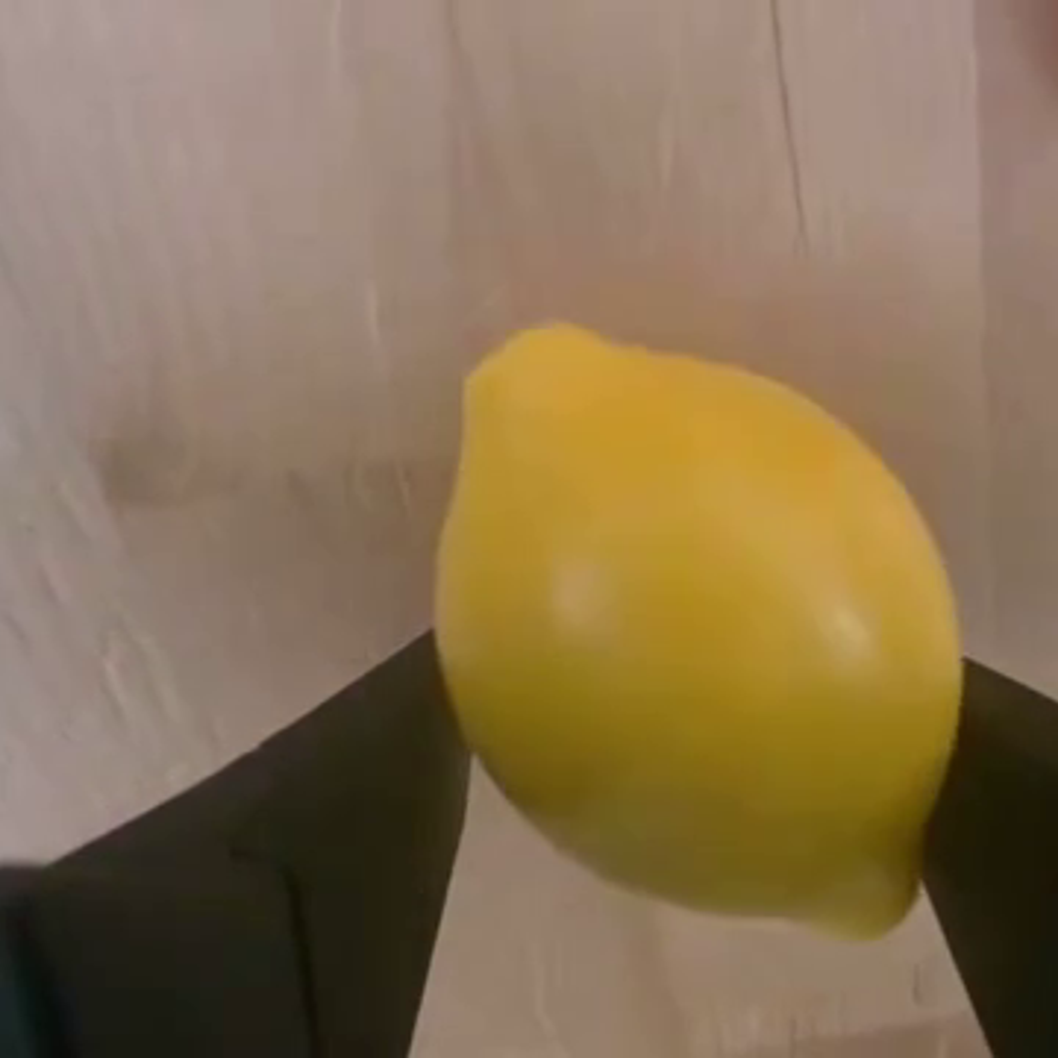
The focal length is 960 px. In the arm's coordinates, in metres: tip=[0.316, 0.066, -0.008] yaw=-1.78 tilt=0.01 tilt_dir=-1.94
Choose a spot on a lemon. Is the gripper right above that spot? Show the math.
Lemon: at (695, 624)
Going straight down, the gripper lands at: (689, 685)
Offset right in the image ≈ -0.003 m
Offset up in the image ≈ 0.021 m
Image right, in the arm's axes = (cos(yaw), sin(yaw)) = (cos(-1.78), sin(-1.78)) = (-0.208, -0.978)
Image up, in the arm's axes = (-sin(yaw), cos(yaw)) = (0.978, -0.208)
Move = offset right × image right + offset up × image up = -0.003 × (-0.208, -0.978) + 0.021 × (0.978, -0.208) = (0.021, -0.001) m
New position = tip + move = (0.316, 0.066) + (0.021, -0.001) = (0.337, 0.065) m
Length of the move = √(0.021² + (-0.001)²) = 0.021 m
Lined up (within 0.02 m)? 0.021 ≥ 0.02, so no
